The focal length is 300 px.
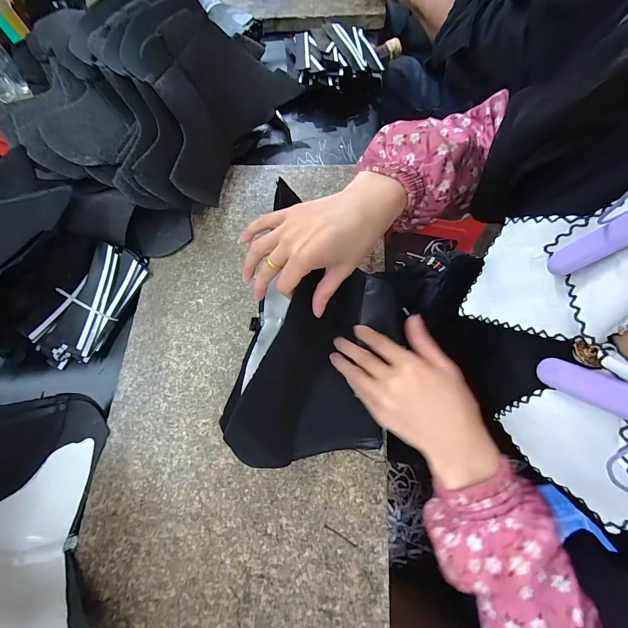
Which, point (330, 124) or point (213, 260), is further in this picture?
point (330, 124)

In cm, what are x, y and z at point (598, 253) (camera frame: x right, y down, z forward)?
(15.9, -3.5, 17.4)

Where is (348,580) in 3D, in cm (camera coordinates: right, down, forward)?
(3.0, 23.6, 27.9)

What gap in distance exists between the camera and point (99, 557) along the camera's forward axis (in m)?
0.289

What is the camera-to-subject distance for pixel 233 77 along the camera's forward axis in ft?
1.242

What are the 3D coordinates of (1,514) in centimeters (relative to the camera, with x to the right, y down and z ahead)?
(-29.5, 18.8, 27.9)

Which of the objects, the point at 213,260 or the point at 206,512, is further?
the point at 213,260

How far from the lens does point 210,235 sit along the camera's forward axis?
1.255 ft

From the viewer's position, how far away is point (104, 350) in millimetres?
373

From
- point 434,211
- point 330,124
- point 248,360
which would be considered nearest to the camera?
point 434,211

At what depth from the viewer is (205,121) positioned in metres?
0.373

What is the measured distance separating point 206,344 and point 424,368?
234 mm

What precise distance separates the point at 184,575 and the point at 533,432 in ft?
1.054

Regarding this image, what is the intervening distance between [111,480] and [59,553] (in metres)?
0.068

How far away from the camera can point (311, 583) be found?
0.913 feet

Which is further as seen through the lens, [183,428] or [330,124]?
[330,124]

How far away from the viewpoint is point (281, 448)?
0.910 feet

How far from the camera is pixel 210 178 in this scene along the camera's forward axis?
1.247 ft

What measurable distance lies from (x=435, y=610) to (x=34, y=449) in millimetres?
792

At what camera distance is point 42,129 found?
294 millimetres

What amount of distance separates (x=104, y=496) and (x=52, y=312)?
0.209 meters

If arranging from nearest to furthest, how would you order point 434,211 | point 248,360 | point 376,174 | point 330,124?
point 376,174, point 434,211, point 248,360, point 330,124

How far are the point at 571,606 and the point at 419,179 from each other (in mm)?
311
